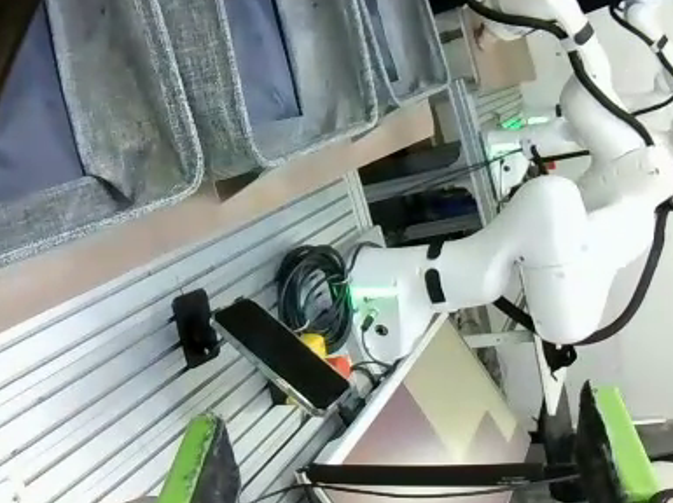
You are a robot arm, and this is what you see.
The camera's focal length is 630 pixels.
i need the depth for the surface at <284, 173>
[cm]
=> roughly 69.1 centimeters
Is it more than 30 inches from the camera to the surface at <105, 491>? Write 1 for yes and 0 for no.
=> 0
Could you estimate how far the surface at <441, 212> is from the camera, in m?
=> roughly 2.377 meters
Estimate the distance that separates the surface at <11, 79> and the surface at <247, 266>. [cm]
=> roughly 48.3 centimeters
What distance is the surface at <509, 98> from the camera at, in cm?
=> roughly 238.0 centimeters
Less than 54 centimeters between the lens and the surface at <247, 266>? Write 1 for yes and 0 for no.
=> 0
